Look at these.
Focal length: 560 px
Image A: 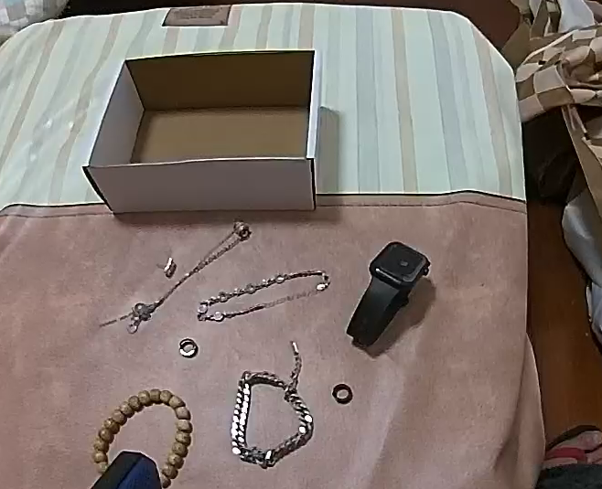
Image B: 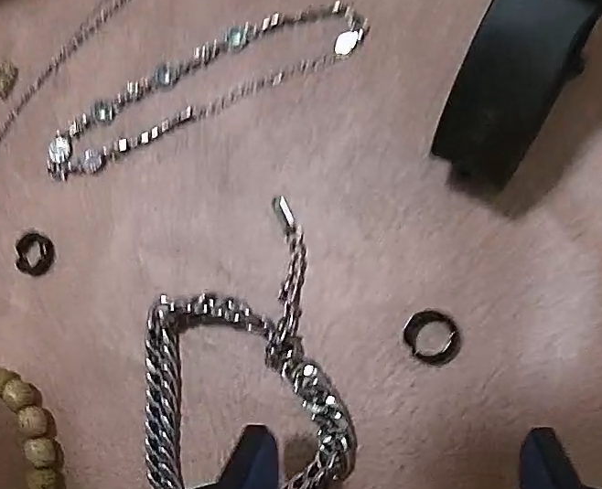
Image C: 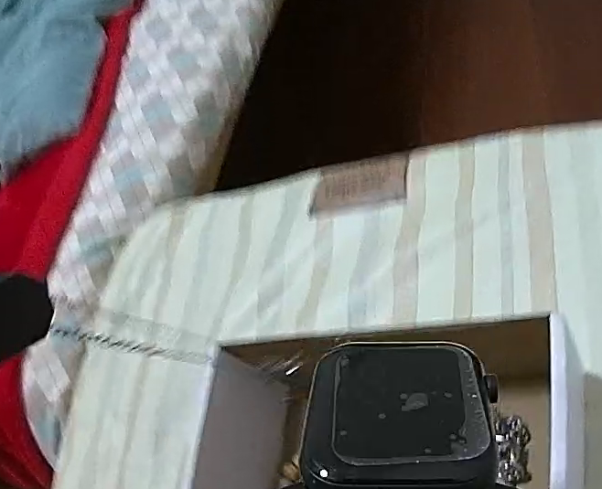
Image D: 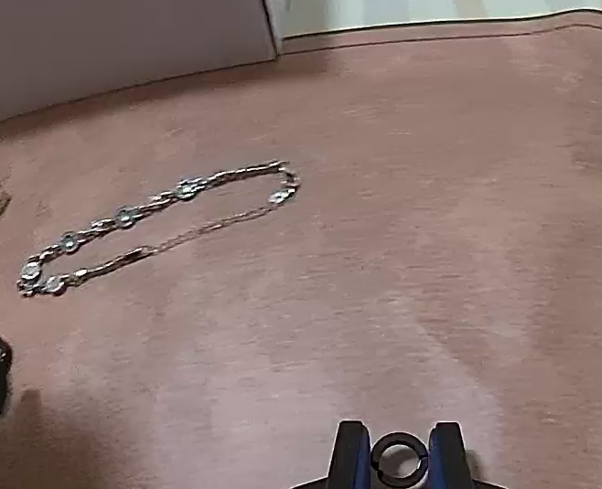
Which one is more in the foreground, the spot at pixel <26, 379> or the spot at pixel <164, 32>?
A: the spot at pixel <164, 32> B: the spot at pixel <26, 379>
B
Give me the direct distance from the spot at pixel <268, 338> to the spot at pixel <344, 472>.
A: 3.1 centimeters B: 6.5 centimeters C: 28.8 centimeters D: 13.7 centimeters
B
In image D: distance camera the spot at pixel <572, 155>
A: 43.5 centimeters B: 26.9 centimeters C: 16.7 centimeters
C
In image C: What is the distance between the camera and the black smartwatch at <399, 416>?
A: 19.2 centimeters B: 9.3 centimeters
B
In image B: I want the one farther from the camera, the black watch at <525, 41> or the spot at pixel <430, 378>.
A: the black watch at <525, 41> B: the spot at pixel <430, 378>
B
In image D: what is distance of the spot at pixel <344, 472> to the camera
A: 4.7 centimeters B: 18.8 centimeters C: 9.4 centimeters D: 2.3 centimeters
C
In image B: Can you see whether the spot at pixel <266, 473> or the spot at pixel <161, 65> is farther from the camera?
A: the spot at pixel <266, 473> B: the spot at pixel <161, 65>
B
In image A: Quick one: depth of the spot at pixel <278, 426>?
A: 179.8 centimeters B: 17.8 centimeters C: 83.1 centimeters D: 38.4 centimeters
D
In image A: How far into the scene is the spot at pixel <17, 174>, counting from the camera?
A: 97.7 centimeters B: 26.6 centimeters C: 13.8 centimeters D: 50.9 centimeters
D
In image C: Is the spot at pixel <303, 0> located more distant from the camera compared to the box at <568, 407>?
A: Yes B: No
A
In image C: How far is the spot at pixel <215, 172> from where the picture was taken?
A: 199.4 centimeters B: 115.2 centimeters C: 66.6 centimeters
C
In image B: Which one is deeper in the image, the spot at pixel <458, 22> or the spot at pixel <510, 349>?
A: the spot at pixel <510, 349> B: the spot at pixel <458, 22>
B
